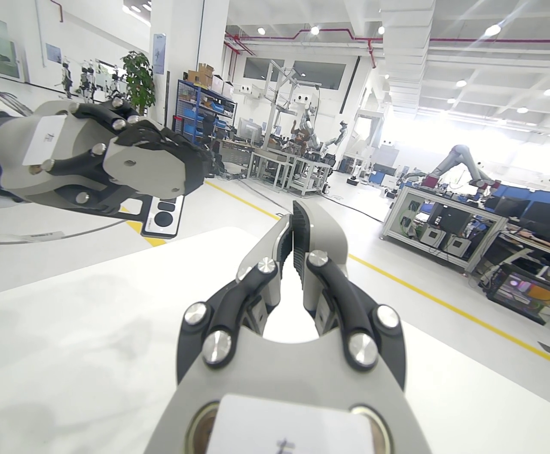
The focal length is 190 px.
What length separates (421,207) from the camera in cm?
316.4

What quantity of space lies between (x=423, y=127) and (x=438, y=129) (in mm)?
429

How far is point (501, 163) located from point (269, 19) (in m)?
7.31

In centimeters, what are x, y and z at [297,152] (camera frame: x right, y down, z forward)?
(12.6, -127.2, 408.9)

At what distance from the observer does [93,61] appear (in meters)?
4.70

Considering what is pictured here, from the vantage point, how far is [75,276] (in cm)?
37.4

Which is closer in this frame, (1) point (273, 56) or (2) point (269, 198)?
(2) point (269, 198)

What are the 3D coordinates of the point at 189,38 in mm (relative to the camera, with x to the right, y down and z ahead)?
(-2169, -3666, 4059)

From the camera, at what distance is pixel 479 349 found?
1496 millimetres

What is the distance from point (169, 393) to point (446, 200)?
3431 mm

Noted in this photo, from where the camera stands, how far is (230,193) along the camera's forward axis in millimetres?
3186

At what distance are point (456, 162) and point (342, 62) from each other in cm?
486.4

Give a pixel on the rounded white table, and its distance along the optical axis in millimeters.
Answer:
(86, 310), 324 millimeters

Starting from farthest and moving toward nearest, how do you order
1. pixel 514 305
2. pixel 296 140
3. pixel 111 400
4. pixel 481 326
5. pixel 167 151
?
pixel 296 140
pixel 514 305
pixel 481 326
pixel 111 400
pixel 167 151

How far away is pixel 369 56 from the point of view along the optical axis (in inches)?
209.72

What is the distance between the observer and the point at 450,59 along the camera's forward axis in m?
4.32

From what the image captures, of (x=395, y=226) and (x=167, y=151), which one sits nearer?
(x=167, y=151)

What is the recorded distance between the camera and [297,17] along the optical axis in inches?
188.81
